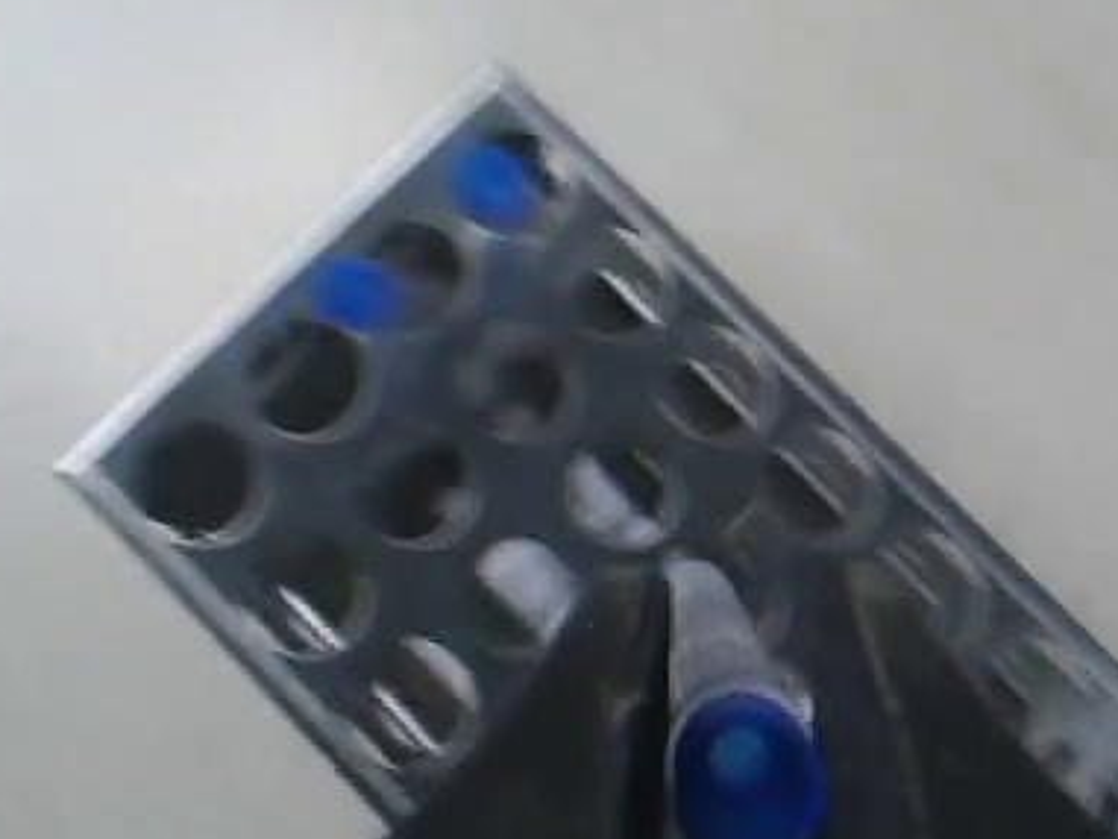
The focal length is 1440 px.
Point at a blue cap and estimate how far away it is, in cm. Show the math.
Position in the image: (494, 183)
Endpoints: (454, 164), (540, 208)
Apparent span = √((540 - 454)² + (208 - 164)²) = 97 px
Real span ≈ 1.8 cm
Depth = focal length · real span / apparent span = 1440 · 1.8 / 97 = 26.7 cm
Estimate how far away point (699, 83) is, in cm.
35.9
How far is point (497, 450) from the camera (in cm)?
26.0
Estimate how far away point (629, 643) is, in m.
0.099
